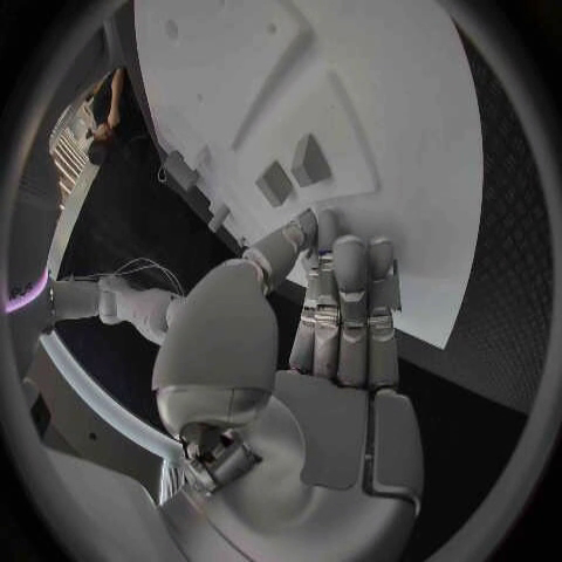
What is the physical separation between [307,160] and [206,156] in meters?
0.164

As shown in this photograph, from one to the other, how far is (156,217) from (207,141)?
92.5cm

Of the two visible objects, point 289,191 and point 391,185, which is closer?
point 391,185

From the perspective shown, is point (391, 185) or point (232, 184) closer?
point (391, 185)

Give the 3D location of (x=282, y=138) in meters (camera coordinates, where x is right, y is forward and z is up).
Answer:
(0.000, 0.084, 0.071)

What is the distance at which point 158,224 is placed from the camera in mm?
759

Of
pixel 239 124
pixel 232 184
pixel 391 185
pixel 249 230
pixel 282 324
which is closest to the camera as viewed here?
pixel 391 185

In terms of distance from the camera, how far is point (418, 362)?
199 mm

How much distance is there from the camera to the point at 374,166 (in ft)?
0.222

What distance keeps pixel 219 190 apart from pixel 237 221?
0.051 metres

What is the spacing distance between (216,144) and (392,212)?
166mm

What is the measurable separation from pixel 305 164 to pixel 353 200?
4.4cm

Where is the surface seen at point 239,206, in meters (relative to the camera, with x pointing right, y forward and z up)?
(-0.060, 0.208, 0.083)

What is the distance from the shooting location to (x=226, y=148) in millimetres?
130

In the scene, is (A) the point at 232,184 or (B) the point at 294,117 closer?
(B) the point at 294,117

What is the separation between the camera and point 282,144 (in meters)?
0.088

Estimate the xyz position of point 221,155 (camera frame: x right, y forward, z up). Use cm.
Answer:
(-6.5, 14.5, 10.9)

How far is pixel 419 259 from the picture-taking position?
0.281ft

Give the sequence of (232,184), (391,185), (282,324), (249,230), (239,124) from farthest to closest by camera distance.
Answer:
(282,324), (249,230), (232,184), (239,124), (391,185)

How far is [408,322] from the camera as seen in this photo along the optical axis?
5.59 inches

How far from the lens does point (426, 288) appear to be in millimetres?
95

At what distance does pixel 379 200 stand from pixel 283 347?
934 millimetres

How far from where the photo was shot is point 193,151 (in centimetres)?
15.2
